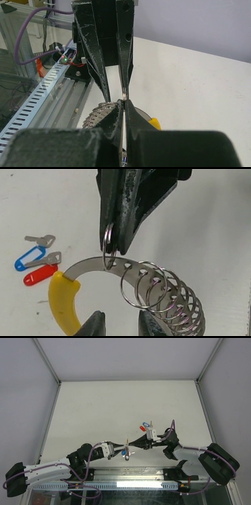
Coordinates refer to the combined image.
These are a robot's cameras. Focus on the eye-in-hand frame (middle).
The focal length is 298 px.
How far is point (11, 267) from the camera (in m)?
0.412
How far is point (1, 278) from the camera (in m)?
0.403
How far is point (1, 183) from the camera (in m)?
0.563
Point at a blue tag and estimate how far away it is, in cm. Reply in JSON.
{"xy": [30, 258], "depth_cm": 41.1}
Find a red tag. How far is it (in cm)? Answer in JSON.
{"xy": [40, 275], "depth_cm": 38.8}
